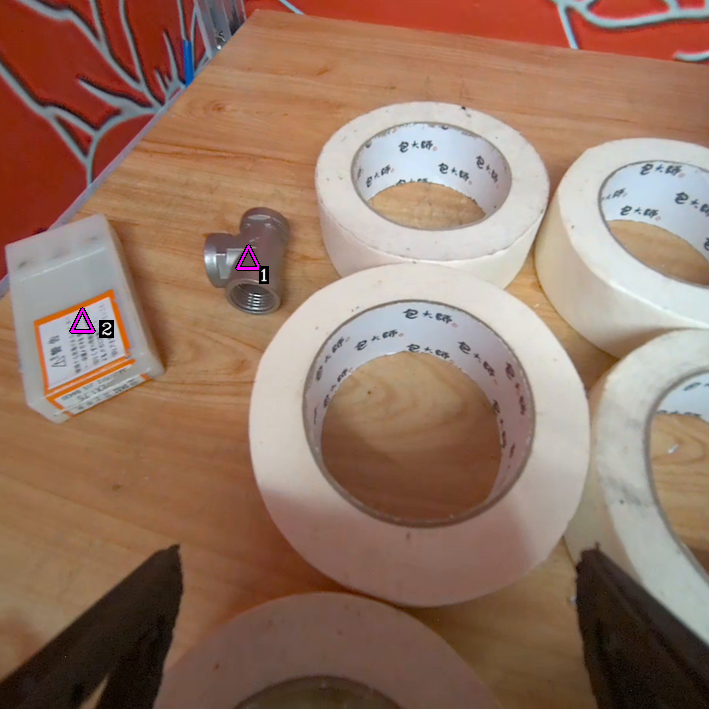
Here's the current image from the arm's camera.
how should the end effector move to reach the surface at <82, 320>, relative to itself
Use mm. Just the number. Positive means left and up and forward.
[130, 16, 101]
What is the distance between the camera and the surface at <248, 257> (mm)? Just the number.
190
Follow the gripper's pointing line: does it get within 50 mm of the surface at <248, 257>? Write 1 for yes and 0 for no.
0
